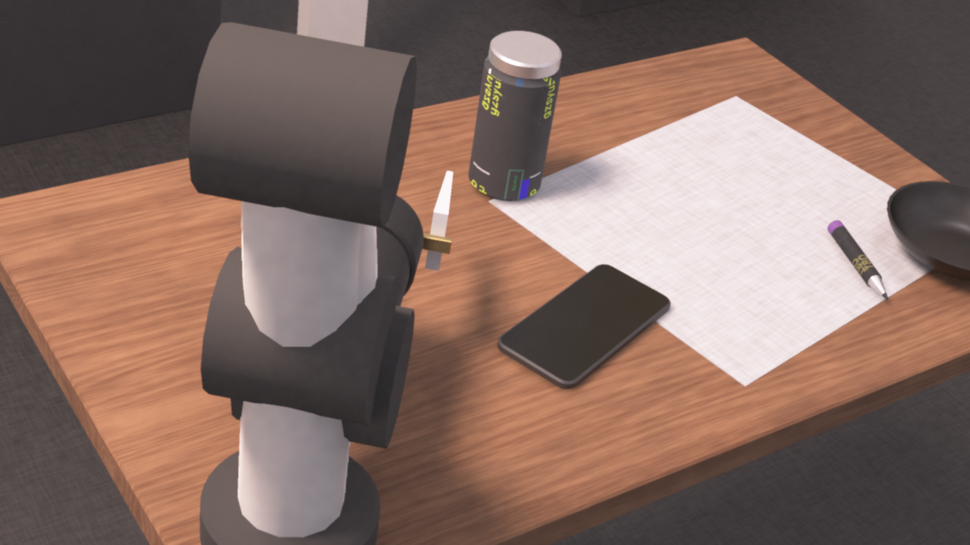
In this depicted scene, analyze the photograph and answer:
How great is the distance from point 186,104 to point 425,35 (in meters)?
0.607

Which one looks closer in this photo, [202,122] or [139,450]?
[202,122]

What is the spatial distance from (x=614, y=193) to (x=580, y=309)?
194 mm

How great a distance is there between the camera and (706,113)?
4.815ft

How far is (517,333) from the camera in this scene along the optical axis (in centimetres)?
113.5

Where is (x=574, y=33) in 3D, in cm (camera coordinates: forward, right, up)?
(319.9, 19.9, 53.4)

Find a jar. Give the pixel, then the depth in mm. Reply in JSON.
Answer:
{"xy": [514, 115], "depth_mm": 1234}

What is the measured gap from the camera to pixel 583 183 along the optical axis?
1.335 metres

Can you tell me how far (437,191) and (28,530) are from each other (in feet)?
2.986

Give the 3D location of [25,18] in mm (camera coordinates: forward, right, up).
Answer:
(2447, -786, 435)

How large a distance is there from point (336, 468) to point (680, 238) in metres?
0.501

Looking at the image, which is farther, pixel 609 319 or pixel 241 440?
pixel 609 319

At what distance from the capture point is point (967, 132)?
307.1cm

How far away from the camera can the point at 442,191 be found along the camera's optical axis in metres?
1.101

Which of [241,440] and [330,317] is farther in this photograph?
[241,440]

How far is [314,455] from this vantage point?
864 mm

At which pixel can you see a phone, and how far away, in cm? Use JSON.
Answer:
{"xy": [583, 325], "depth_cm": 115.3}

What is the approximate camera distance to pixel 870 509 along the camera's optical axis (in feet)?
6.943

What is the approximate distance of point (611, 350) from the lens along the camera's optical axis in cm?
113.3
